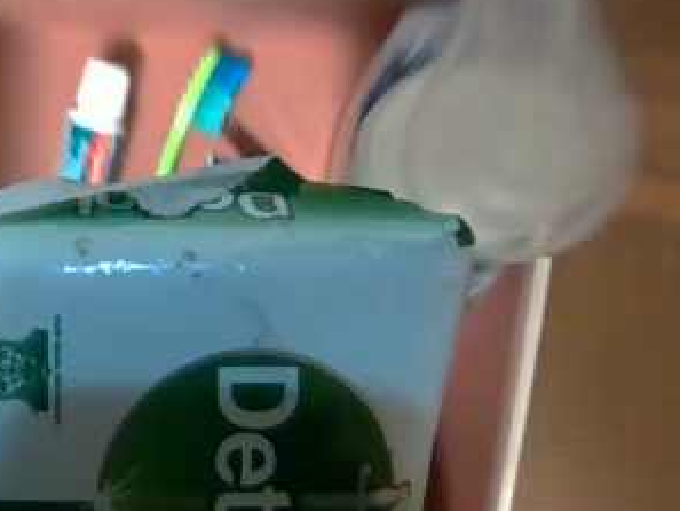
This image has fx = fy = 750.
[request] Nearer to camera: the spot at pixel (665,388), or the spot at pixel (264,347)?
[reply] The spot at pixel (264,347).
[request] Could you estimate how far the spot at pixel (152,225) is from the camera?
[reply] 6.5 cm.
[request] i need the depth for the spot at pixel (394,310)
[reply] 7.0 cm.
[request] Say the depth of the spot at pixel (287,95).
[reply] 28.4 cm.
